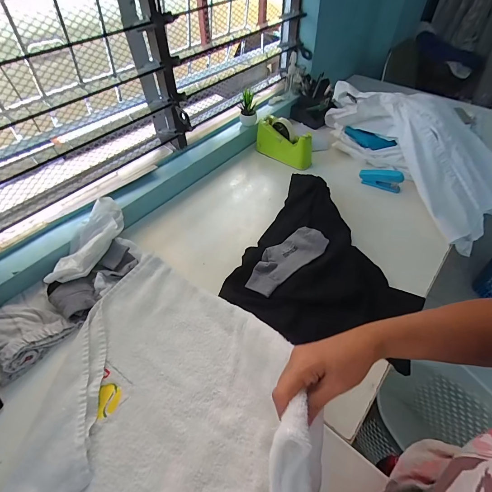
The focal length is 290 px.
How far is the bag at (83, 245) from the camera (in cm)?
67.7
